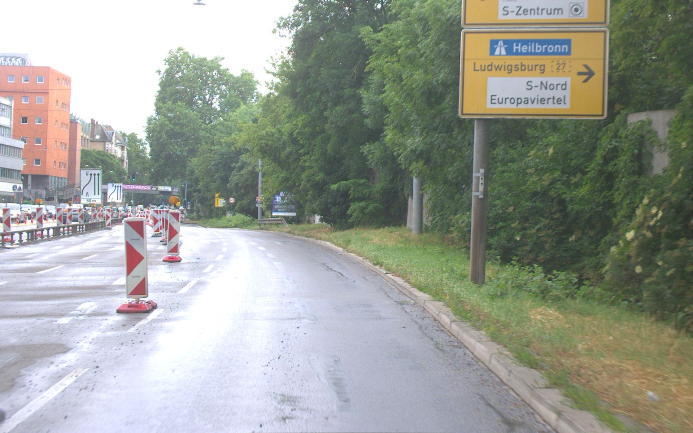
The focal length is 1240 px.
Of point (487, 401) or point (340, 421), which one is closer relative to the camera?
point (340, 421)

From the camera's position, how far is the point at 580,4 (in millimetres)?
19158

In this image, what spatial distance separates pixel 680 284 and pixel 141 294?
7.10m

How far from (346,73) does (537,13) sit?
31492mm

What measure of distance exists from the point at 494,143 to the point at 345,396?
67.0 feet

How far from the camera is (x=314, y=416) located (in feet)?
28.3

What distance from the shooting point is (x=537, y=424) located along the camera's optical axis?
8.45 m

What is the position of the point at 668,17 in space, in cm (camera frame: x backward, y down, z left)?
(-2611, -409, -684)

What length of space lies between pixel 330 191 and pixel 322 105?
5.12 m

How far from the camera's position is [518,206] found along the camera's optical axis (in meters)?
26.5

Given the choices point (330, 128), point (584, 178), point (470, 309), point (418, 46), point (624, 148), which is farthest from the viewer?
point (330, 128)

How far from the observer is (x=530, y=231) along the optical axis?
26.2m

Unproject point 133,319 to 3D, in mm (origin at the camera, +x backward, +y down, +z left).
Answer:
(-16602, 1436, 2826)

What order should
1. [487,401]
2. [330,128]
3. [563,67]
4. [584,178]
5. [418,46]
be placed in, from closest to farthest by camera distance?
[487,401]
[563,67]
[584,178]
[418,46]
[330,128]

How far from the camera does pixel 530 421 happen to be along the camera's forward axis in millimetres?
8561

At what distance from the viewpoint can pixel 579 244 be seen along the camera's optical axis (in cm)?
2513

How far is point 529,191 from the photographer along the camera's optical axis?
86.4 ft

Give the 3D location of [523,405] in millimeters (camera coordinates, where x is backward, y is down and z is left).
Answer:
(-9232, 1433, -1339)

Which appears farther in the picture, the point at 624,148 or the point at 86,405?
the point at 624,148

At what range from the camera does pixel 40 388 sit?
9.73m

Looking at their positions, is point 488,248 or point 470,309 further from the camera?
point 488,248

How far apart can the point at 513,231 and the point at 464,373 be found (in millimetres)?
15972

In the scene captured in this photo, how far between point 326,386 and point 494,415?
184cm
